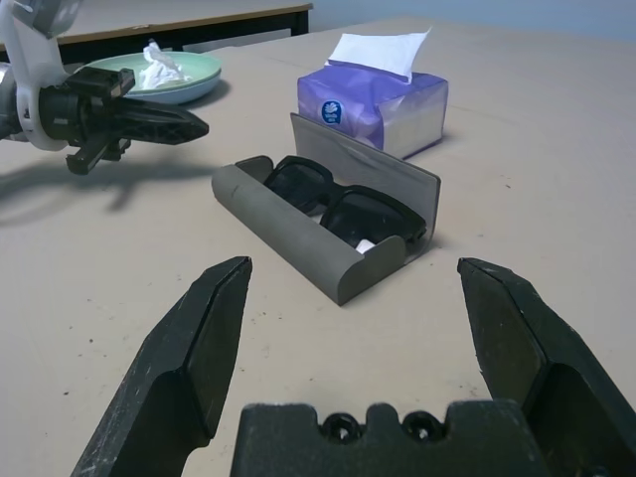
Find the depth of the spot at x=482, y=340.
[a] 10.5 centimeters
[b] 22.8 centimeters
[a]

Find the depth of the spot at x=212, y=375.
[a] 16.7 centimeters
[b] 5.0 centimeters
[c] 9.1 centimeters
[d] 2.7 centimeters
[c]

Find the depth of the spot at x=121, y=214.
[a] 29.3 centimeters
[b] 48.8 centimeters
[a]

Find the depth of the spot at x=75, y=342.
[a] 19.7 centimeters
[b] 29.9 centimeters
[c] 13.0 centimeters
[a]

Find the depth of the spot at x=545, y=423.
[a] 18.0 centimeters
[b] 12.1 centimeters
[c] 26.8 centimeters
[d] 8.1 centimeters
[d]

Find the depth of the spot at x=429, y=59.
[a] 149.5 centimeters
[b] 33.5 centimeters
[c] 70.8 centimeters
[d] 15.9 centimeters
[c]

